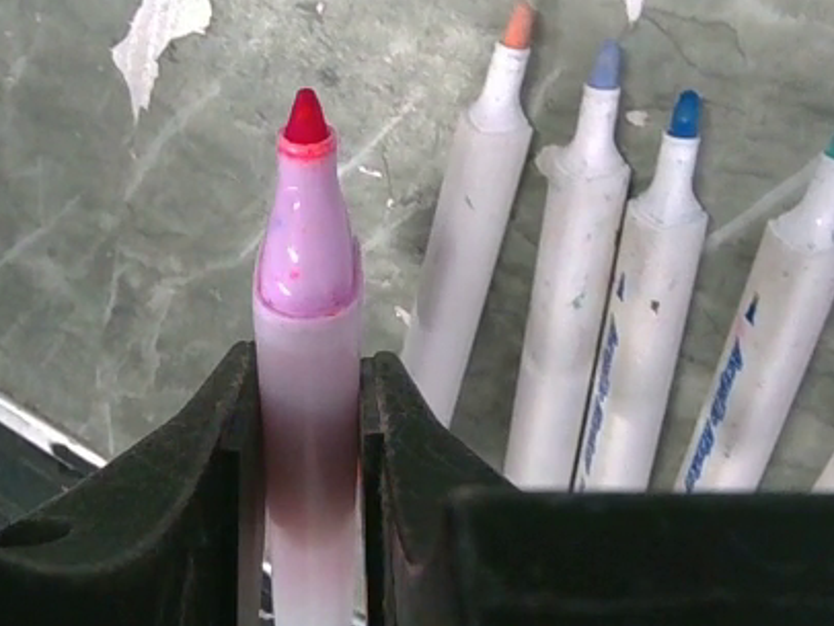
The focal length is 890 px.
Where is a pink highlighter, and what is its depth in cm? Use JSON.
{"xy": [307, 298], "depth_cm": 11.2}
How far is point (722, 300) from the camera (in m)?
0.151
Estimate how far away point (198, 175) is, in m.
0.187
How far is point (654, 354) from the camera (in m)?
0.151
